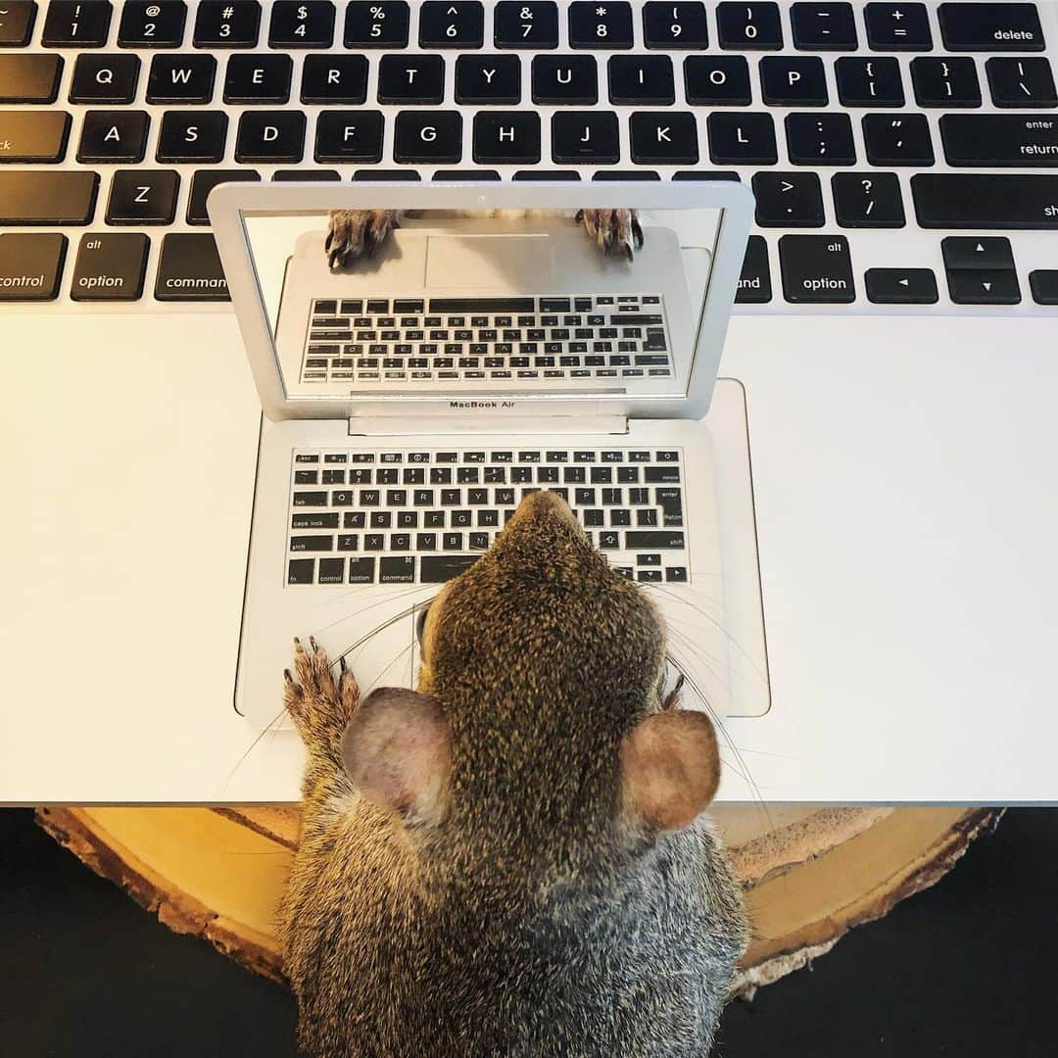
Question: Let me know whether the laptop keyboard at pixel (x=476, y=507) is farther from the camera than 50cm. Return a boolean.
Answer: false

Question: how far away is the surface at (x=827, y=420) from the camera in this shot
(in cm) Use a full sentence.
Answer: The distance between the camera and the surface at (x=827, y=420) comes out to 35.9cm.

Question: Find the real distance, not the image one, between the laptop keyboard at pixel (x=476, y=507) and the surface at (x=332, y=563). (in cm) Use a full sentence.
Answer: distance from the laptop keyboard at pixel (x=476, y=507) to the surface at (x=332, y=563) is roughly 3.7cm

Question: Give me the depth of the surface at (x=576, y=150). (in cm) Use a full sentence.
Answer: As far as I can tell, the surface at (x=576, y=150) is 36.5cm from the camera.

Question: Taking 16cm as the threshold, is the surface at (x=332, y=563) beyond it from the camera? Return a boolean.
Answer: true

